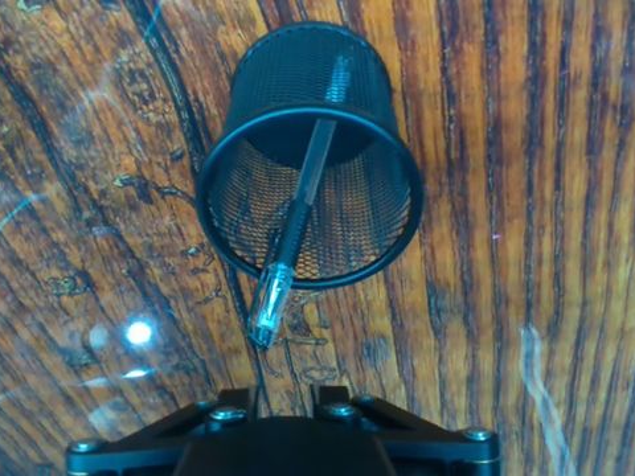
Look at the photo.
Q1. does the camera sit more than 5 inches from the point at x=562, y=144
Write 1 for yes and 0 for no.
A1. 1

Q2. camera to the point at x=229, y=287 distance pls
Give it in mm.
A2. Its depth is about 400 millimeters.

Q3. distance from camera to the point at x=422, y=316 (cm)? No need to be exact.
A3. I'd say 42 centimeters.

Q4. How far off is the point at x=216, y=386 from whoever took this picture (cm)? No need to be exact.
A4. I'd say 47 centimeters.

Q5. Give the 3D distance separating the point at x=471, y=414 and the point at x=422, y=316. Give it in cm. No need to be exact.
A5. 13 centimeters or so.

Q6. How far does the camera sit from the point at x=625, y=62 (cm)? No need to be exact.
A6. I'd estimate 30 centimeters.

